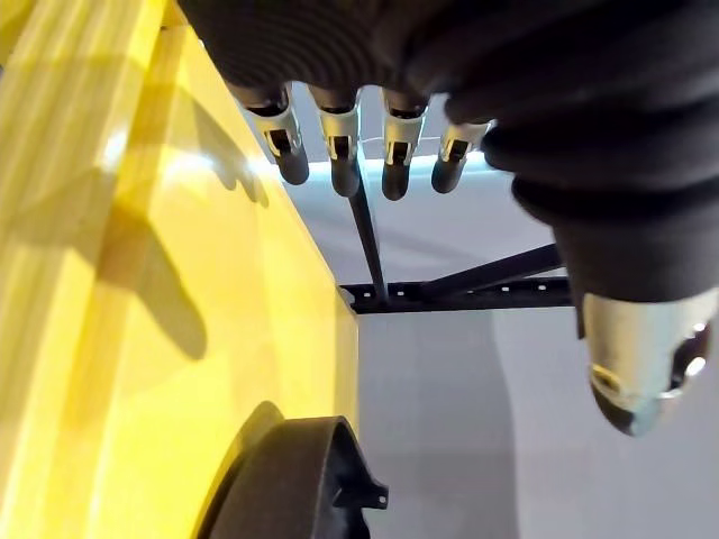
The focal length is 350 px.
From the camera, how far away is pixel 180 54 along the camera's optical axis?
138mm

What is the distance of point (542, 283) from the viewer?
0.552 meters

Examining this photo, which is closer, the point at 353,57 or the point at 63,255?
the point at 353,57

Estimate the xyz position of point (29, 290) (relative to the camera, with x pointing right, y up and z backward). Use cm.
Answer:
(-8.8, 0.0, -9.2)

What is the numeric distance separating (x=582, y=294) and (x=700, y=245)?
0.127ft

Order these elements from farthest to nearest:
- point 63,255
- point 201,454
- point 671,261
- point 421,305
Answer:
point 421,305 → point 201,454 → point 63,255 → point 671,261

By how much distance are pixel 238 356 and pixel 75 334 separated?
0.090 metres

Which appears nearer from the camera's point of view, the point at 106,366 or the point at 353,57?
the point at 353,57

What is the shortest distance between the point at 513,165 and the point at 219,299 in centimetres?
14.4

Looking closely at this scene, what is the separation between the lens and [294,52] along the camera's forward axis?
0.236 ft

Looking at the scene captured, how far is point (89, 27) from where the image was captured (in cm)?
11.1

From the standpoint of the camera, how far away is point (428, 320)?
0.716 meters

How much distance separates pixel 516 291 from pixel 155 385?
20.82 inches

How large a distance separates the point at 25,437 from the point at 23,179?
68mm

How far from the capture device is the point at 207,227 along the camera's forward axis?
15.9 cm

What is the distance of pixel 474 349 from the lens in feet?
2.252

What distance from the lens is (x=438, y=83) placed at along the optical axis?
6.5cm

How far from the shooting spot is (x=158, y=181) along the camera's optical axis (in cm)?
12.7

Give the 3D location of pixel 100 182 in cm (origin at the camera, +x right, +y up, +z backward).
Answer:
(-7.9, 3.2, -10.6)

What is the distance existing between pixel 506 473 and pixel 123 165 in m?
0.705

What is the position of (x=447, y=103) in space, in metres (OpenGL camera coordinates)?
(0.016, 0.037, -0.071)

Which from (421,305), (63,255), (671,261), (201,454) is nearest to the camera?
(671,261)

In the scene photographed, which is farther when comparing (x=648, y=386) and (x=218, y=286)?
(x=218, y=286)
